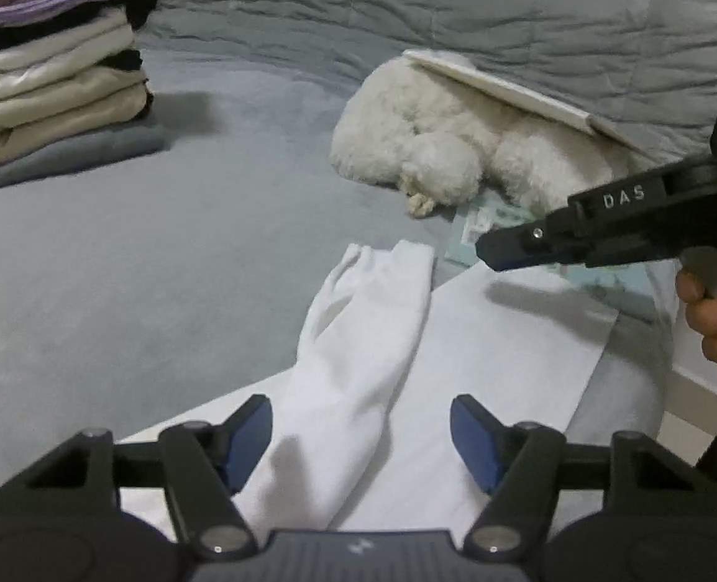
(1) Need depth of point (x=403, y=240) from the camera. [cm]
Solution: Maybe 33.3 cm.
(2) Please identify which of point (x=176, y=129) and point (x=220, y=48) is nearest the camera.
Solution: The closer one is point (x=176, y=129).
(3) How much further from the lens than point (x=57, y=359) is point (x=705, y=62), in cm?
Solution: By about 18.4 cm.
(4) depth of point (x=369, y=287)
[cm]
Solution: The depth is 28.2 cm.
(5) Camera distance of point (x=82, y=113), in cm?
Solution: Approximately 36.2 cm.
